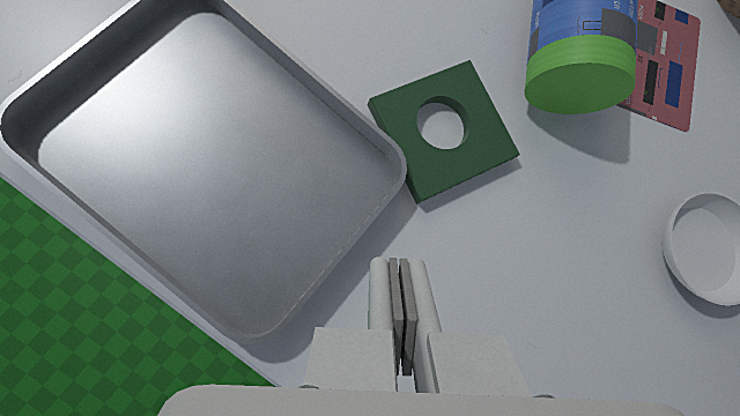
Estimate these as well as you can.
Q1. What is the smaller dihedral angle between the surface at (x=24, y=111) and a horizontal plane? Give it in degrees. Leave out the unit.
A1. 90

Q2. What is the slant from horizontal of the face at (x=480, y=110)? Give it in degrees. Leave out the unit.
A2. 0

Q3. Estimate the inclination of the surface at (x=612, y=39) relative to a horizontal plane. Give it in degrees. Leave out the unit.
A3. 3

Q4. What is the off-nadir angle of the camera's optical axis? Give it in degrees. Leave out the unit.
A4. 15

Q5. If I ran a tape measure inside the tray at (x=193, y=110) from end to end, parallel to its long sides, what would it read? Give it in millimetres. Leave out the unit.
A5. 146

